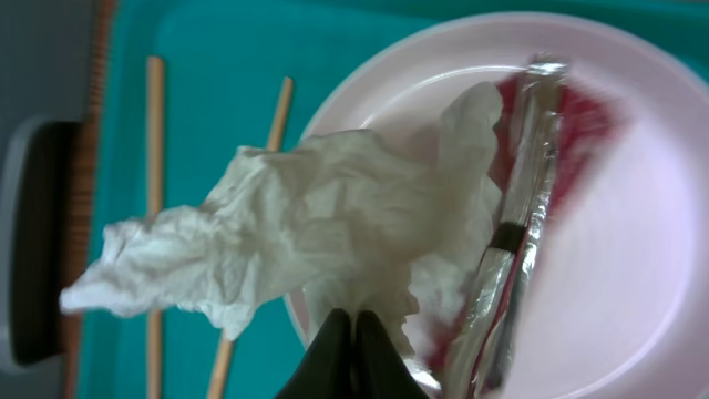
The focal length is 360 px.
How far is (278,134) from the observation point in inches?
7.46

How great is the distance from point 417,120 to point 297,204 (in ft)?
0.270

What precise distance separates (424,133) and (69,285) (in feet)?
0.809

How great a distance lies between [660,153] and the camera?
0.139 m

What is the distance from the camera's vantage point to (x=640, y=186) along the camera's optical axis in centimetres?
14.3

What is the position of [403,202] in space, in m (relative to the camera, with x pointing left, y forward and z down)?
(-0.016, 0.110, 0.001)

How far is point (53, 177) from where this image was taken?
21.4cm

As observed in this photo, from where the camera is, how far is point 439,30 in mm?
156

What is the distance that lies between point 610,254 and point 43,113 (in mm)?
291

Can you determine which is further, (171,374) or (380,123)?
(171,374)

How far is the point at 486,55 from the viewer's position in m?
0.156

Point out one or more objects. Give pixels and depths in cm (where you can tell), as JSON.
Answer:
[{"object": "red-and-silver wrapper", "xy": [532, 166]}, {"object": "white plate", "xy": [654, 276], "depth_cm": 14.4}, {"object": "crumpled white tissue", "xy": [299, 232], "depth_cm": 11.1}]

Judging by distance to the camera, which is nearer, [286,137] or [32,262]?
[286,137]

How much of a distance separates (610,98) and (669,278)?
0.248ft

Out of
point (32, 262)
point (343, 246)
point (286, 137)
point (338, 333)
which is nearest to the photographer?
point (338, 333)

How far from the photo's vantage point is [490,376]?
0.415ft

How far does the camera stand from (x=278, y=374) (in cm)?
20.4

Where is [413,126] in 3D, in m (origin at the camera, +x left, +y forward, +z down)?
(-0.029, 0.169, -0.033)
